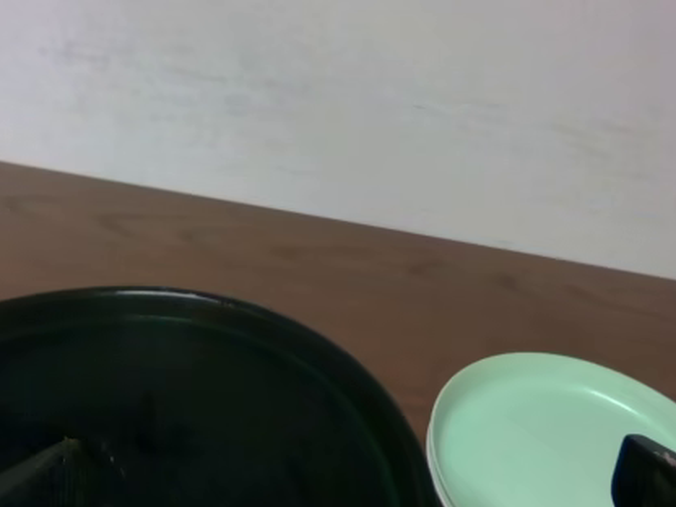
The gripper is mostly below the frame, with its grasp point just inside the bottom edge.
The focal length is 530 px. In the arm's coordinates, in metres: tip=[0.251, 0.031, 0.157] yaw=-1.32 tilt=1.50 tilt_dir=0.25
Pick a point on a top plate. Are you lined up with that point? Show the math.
Top plate: at (561, 439)
Going straight down, the gripper lands: below the image
Gap right in the image ≈ 0.150 m
Gap up in the image ≈ 0.178 m
Image right, in the arm's axes = (cos(yaw), sin(yaw)) = (cos(-1.32), sin(-1.32)) = (0.248, -0.969)
Image up, in the arm's axes = (-sin(yaw), cos(yaw)) = (0.969, 0.248)
Move = gap right × image right + gap up × image up = 0.150 × (0.248, -0.969) + 0.178 × (0.969, 0.248) = (0.210, -0.101) m
Target = tip + move = (0.251, 0.031) + (0.210, -0.101) = (0.461, -0.070) m
Distance to move = √(0.210² + (-0.101)²) = 0.233 m
Lined up (within 0.02 m)? 0.233 ≥ 0.02, so no
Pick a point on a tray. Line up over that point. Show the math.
Tray: at (153, 374)
Going straight down, the gripper lands: below the image
Gap right in the image ≈ -0.115 m
Gap up in the image ≈ 0.215 m
Image right, in the arm's axes = (cos(yaw), sin(yaw)) = (cos(-1.32), sin(-1.32)) = (0.248, -0.969)
Image up, in the arm's axes = (-sin(yaw), cos(yaw)) = (0.969, 0.248)
Move = gap right × image right + gap up × image up = -0.115 × (0.248, -0.969) + 0.215 × (0.969, 0.248) = (0.180, 0.165) m
Target = tip + move = (0.251, 0.031) + (0.180, 0.165) = (0.431, 0.196) m
Distance to move = √(0.180² + 0.165²) = 0.244 m
Lined up already (within 0.02 m)? 0.244 ≥ 0.02, so no
